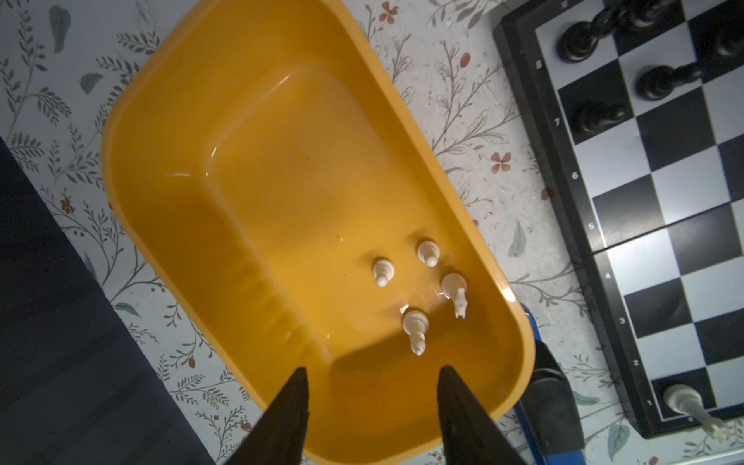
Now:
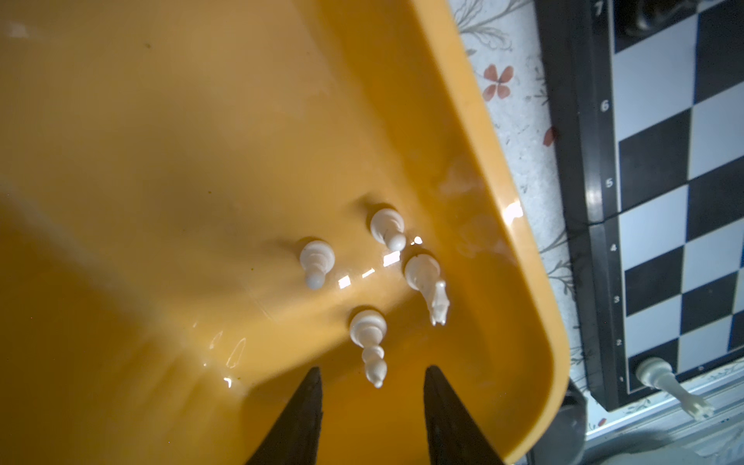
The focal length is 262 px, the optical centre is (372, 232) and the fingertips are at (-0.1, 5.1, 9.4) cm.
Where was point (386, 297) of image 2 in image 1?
[428, 302]
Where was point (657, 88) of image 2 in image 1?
[615, 163]
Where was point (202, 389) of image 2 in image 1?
[309, 351]
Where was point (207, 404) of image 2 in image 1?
[311, 362]
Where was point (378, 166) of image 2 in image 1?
[423, 214]
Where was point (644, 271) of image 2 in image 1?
[644, 297]
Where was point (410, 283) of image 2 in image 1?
[445, 293]
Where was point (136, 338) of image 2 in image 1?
[279, 310]
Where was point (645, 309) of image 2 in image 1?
[656, 333]
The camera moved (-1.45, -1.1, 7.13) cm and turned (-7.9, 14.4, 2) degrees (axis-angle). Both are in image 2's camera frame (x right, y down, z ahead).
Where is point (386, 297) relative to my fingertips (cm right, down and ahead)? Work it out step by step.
In image 1: (428, 302)
Lens distortion: small
Without the rotation = (428, 302) rotated by (7.9, -14.4, -2) degrees = (362, 262)
Disparity in y = 262 - 297 = -35 px
Pixels from centre = 262 - 232 = 30 px
Depth = (focal length × move down - pixels from centre × move ahead) / disparity = (262 × (-1.1) - 30 × 7.13) / (-35) = (-288.2 - 213.9) / (-35) = -502.1 / (-35) = 14.3 cm
Right of the camera ≈ 0.8 cm
Down from the camera ≈ 3.3 cm
From the fingertips = (right, down, depth) - fingertips = (0.8, 3.3, 14.3) - (-0.1, 5.1, 9.4) = (0.9, -1.8, 4.9) cm
If I closed now, would that point be between the fingertips? no
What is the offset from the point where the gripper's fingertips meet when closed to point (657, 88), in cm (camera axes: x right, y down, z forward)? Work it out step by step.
In image 1: (615, 163)
Lens distortion: small
Without the rotation = (615, 163) rotated by (7.9, -14.4, -2) degrees = (519, 132)
Disparity in x = 519 - 657 = -138 px
Pixels from centre = 519 - 372 = 147 px
Depth = (focal length × move right - pixels from centre × move ahead) / disparity = (262 × (-1.45) - 147 × 7.13) / (-138) = (-379.9 - 1048.11) / (-138) = -1428.01 / (-138) = 10.3 cm
Right of the camera ≈ 11.3 cm
Down from the camera ≈ -5.3 cm
From the fingertips = (right, down, depth) - fingertips = (11.3, -5.3, 10.3) - (-0.1, 5.1, 9.4) = (11.4, -10.4, 0.9) cm
If I closed now, would that point be between the fingertips? no
